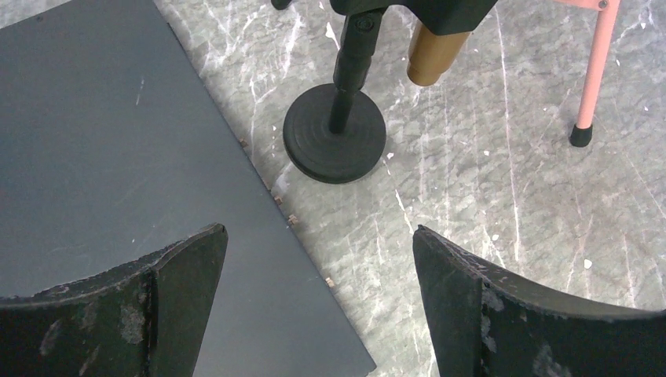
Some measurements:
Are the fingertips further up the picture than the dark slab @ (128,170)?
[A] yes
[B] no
B
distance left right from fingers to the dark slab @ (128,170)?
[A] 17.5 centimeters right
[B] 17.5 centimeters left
B
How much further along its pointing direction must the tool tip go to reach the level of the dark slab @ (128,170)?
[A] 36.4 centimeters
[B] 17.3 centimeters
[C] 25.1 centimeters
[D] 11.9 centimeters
D
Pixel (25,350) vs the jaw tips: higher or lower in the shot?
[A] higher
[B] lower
B
